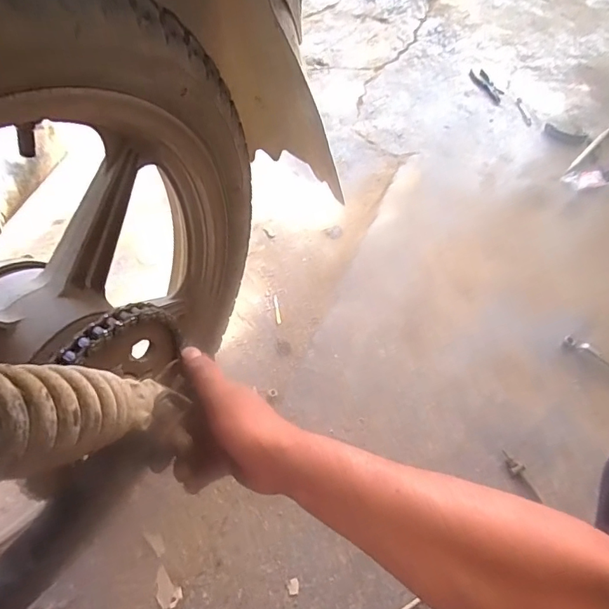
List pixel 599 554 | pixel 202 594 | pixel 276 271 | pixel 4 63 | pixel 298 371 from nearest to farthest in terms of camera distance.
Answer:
1. pixel 4 63
2. pixel 599 554
3. pixel 202 594
4. pixel 298 371
5. pixel 276 271

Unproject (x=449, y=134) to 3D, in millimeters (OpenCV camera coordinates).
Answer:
(424, -497, 1358)

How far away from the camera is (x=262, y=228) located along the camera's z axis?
1.038 m

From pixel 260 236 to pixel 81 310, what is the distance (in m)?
0.668

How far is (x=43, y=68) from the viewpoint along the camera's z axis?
25.7 cm

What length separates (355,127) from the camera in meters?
1.329

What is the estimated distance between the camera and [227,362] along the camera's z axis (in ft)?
2.682

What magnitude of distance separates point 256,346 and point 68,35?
62.9 cm

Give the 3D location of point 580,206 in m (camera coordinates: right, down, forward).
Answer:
(0.710, -0.253, 1.183)

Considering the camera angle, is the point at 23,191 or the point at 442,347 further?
the point at 442,347

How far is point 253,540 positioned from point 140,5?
2.007 feet

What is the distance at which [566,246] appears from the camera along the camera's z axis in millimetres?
1126

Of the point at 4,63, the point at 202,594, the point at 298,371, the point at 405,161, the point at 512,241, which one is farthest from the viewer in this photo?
the point at 405,161

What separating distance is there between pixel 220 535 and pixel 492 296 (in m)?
0.685

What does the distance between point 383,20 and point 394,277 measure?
53.40 inches

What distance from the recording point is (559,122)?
142.6 centimetres

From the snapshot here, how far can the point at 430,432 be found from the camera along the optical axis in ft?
2.384

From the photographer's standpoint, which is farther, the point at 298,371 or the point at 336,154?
the point at 336,154

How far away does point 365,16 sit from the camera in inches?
71.63

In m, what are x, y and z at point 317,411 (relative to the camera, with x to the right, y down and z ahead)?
(0.021, 0.171, 0.735)

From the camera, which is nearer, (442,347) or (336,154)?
(442,347)

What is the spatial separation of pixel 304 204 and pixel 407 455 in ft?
2.115

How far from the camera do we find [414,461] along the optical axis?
69.1cm
